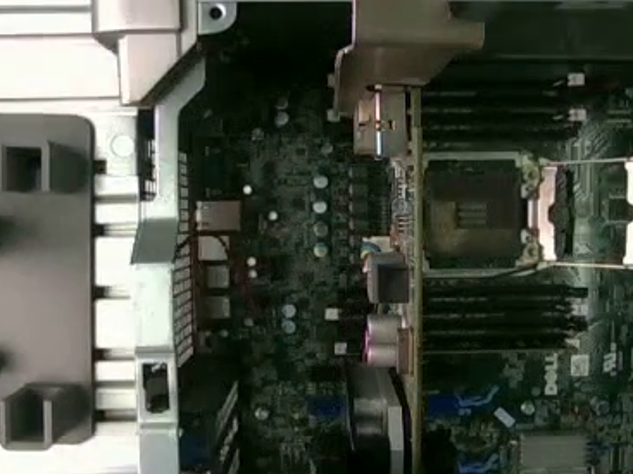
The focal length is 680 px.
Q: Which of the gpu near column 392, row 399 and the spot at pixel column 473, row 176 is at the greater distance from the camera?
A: That would be the spot at pixel column 473, row 176.
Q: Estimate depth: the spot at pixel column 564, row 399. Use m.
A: Its depth is about 0.414 meters.
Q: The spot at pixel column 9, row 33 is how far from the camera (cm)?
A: 43.2 centimeters or so.
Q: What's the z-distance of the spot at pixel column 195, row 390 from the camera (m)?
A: That's 0.335 meters.
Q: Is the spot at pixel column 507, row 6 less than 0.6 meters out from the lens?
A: yes
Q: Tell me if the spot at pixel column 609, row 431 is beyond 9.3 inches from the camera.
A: yes
